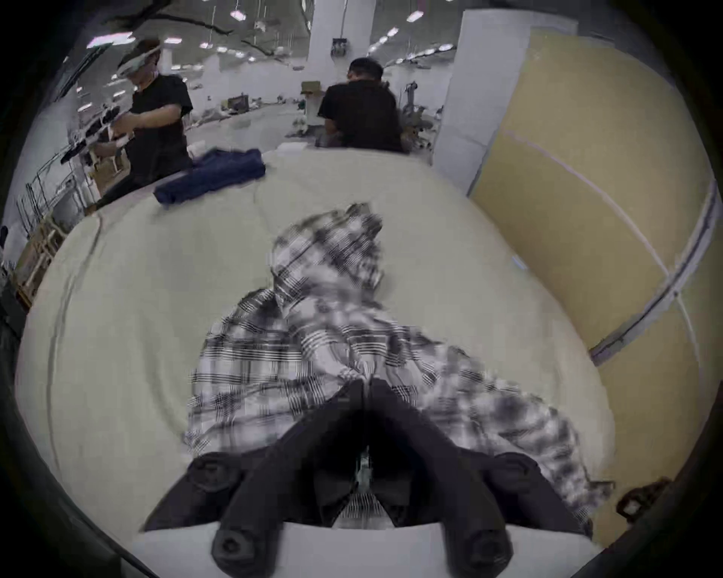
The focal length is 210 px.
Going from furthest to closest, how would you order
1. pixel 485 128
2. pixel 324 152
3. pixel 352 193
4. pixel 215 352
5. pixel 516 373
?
pixel 485 128 → pixel 324 152 → pixel 352 193 → pixel 516 373 → pixel 215 352

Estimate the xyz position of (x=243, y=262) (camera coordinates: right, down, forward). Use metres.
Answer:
(-0.194, -0.044, 0.314)

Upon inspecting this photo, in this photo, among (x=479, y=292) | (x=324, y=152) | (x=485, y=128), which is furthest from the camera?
(x=485, y=128)

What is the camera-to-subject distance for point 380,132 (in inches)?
37.11

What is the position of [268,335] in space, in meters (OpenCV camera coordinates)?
(-0.098, 0.048, 0.208)

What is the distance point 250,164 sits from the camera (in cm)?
48.8

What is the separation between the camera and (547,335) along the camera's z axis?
0.290 meters

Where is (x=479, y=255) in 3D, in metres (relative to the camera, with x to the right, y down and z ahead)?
(0.250, -0.072, 0.408)

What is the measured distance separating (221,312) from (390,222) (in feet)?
1.171

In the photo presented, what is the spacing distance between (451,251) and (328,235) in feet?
0.883

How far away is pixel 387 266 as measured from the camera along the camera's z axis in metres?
0.344

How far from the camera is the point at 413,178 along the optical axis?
0.635m

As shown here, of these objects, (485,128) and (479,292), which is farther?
(485,128)

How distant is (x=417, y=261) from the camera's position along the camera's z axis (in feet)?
1.188

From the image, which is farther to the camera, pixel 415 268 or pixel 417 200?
pixel 417 200

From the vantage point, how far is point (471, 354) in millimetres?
257

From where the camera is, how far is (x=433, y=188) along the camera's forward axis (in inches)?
23.85

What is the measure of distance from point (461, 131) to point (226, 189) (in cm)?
166.1

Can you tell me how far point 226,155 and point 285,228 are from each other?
1.544 feet

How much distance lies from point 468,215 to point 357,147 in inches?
30.67

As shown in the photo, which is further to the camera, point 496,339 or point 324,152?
point 324,152

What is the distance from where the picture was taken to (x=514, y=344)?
0.892 feet

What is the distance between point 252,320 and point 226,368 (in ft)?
0.192
